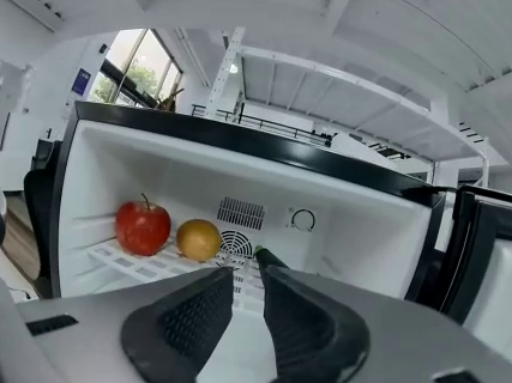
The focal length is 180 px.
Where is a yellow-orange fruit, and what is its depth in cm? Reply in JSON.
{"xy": [199, 238], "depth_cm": 24.0}
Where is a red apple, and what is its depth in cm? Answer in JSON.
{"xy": [140, 226], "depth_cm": 20.8}
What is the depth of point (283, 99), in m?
1.241
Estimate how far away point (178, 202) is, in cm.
35.0
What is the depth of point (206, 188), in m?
0.349
